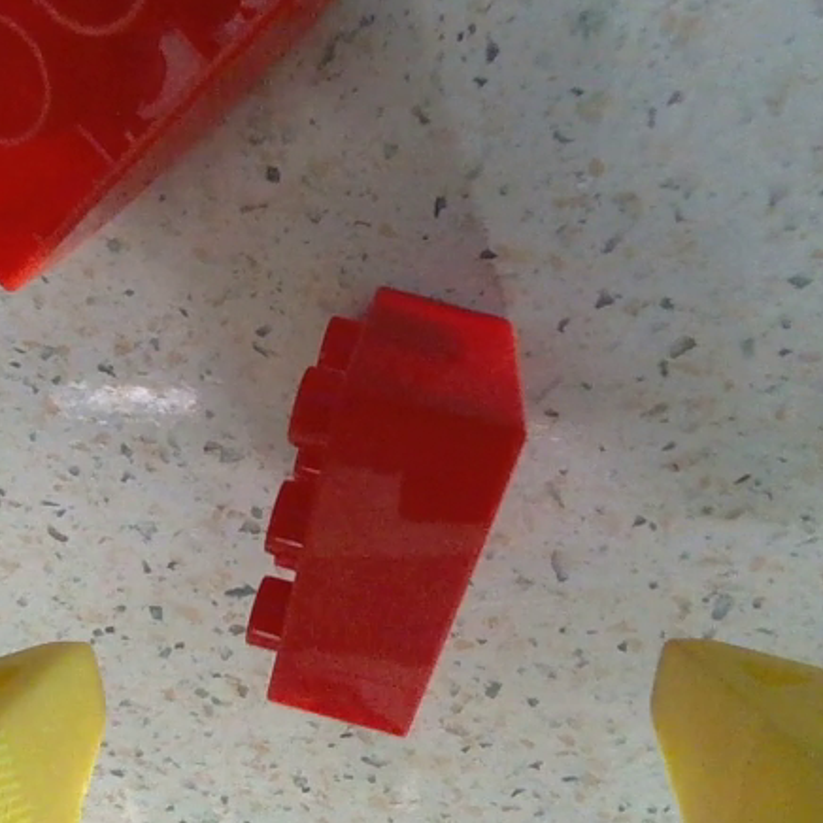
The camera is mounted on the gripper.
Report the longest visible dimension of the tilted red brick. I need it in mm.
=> 56
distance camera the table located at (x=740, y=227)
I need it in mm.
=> 91
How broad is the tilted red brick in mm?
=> 24
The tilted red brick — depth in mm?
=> 81
